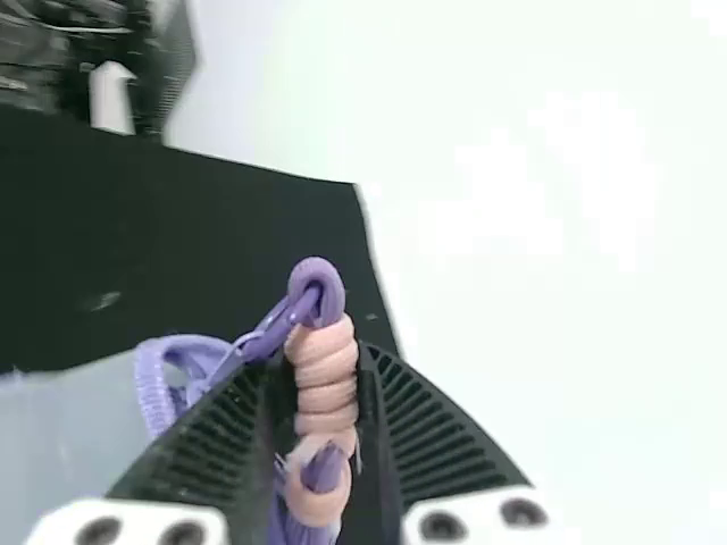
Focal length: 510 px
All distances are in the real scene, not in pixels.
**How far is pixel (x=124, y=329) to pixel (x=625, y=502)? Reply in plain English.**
The distance of pixel (x=124, y=329) from pixel (x=625, y=502) is about 451 millimetres.

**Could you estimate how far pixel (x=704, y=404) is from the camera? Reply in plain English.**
The picture puts pixel (x=704, y=404) at a depth of 435 millimetres.

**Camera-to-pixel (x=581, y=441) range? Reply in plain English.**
In camera coordinates, pixel (x=581, y=441) has a depth of 493 millimetres.

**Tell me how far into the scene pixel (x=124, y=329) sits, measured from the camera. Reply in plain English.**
Looking through the camera, pixel (x=124, y=329) is about 385 millimetres away.

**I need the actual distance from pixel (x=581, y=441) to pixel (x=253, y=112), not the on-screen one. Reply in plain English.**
From pixel (x=581, y=441) to pixel (x=253, y=112) it is 587 millimetres.

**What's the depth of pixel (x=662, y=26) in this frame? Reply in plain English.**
Pixel (x=662, y=26) has a depth from the camera of 488 millimetres.

